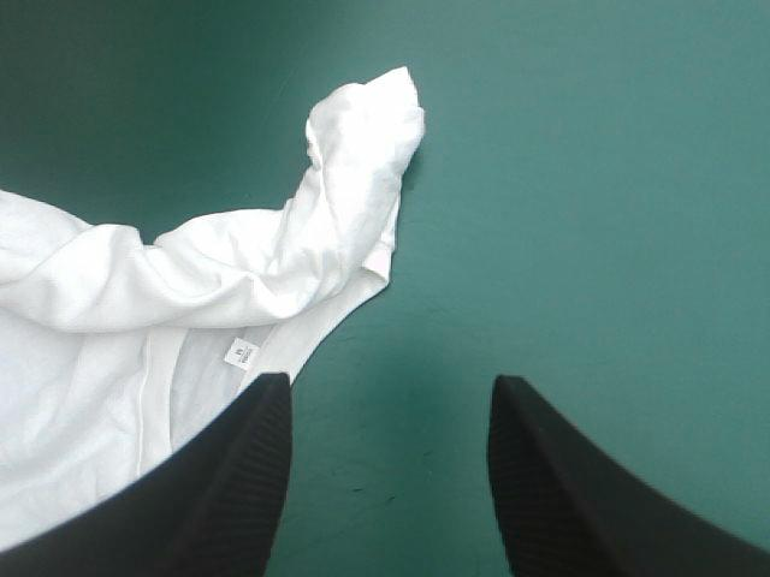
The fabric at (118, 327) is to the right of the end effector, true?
Nope.
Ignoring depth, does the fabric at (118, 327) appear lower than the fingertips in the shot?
Nope.
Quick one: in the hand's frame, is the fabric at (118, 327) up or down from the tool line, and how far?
8.6 centimetres down.
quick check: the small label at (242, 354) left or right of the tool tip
Left.
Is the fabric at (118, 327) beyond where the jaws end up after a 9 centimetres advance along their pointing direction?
Yep.
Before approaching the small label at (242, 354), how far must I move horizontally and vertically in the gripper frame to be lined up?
8.3 centimetres to the left, then 9.7 centimetres down.
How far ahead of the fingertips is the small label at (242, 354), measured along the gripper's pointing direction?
Approximately 19.6 centimetres.
